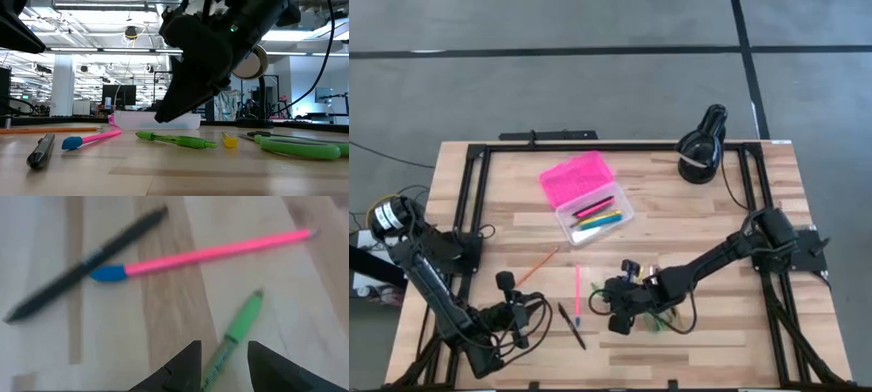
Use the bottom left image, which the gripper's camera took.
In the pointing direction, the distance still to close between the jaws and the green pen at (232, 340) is 0.9 inches.
